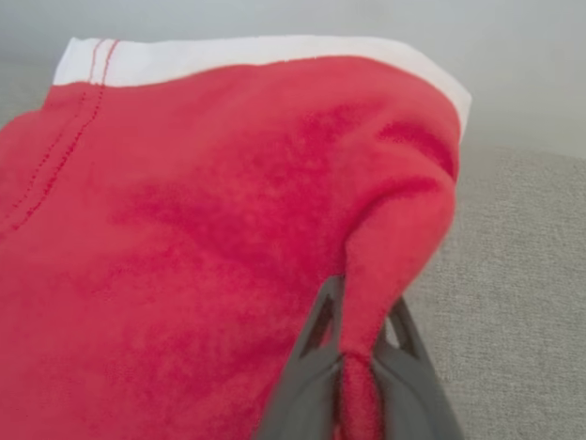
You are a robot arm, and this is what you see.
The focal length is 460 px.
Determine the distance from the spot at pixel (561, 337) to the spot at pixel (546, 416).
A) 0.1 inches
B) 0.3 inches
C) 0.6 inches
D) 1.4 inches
D)
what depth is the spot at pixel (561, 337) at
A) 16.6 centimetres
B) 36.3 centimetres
A)
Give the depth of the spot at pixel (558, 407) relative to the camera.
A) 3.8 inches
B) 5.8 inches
B)
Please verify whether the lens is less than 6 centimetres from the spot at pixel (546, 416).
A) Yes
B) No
B)
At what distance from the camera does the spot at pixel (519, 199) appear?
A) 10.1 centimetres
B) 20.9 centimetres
B)
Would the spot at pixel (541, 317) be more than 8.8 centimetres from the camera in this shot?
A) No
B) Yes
B)
